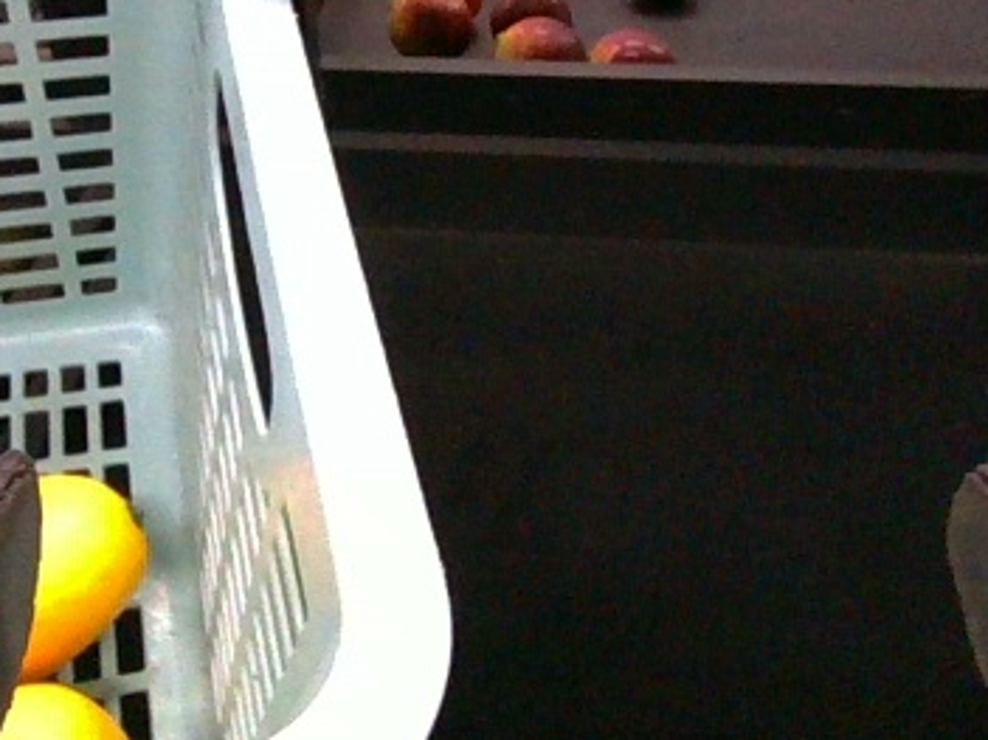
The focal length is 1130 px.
side offset from the gripper to the mango at (x=83, y=561) ... Left 4 in.
end effector approach distance the mango at (x=83, y=561) ... 6 in.
the mango at (x=83, y=561) offset above or below gripper aim (wrist camera) ... Down 7 in.
